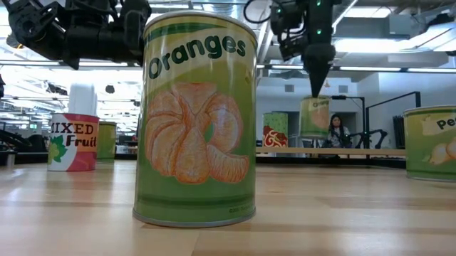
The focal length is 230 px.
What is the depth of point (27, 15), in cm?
35.9
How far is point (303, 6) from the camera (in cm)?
52.4
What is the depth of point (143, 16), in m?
0.336
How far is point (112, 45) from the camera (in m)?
0.381
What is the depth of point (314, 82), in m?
0.522
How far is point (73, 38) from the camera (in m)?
0.372
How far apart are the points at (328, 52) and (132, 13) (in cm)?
33.9
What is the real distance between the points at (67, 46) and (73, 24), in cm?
3.8
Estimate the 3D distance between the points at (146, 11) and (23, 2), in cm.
19.2
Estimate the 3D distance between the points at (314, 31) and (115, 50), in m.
0.395
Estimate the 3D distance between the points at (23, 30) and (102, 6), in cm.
12.2
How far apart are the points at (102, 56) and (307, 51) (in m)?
0.369
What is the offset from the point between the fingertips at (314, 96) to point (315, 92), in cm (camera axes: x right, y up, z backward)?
0.0, 0.7, 0.8
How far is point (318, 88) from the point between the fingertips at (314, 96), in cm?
2.1
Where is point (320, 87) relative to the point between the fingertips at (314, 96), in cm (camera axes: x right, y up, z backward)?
0.7, 1.9, 1.6
